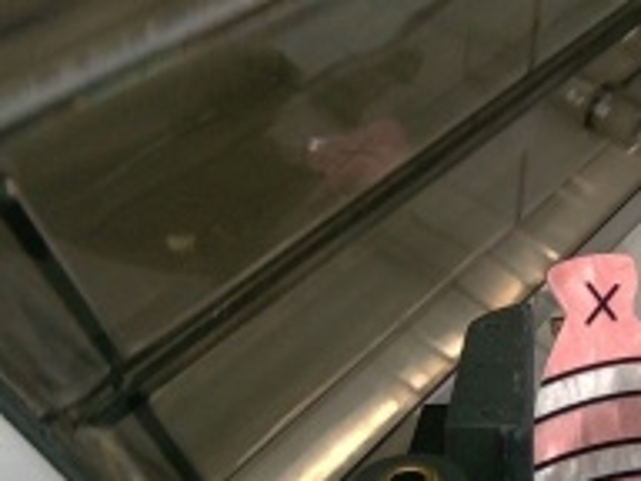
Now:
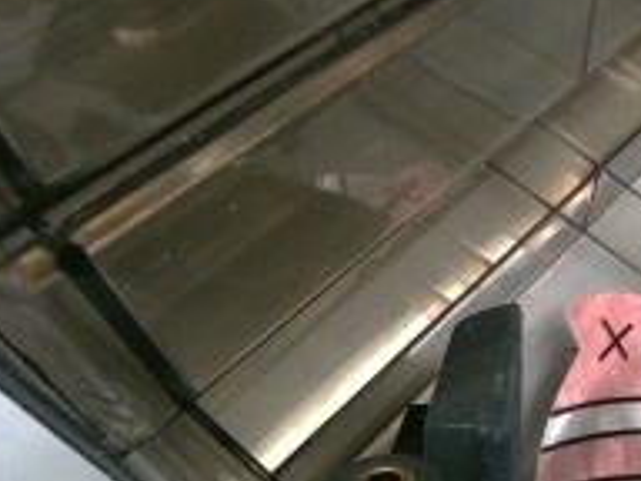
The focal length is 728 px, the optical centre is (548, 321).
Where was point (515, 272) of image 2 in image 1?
hidden
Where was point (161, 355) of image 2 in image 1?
[189, 464]
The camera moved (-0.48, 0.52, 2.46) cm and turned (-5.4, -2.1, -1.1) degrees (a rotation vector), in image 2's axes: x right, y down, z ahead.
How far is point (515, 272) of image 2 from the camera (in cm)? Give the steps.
Match in image 1: hidden, so can't triangulate
Depth ≈ 13.6 cm
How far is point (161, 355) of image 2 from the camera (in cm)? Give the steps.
Match in image 1: (189, 464)
Lens distortion: small
With the camera's turn undone = (189, 464) rotated by (5.4, 2.1, 1.1) degrees = (224, 386)
Shift in x = 224 − 161 = 63 px
Pixels from centre = 224 − 548 = -324 px
Depth = (focal length × move right − pixels from centre × move ahead) / shift = (728 × (-0.48) − (-324) × 2.46) / 63 = (-349.44 − (-797.04)) / 63 = 447.6 / 63 = 7.1 cm
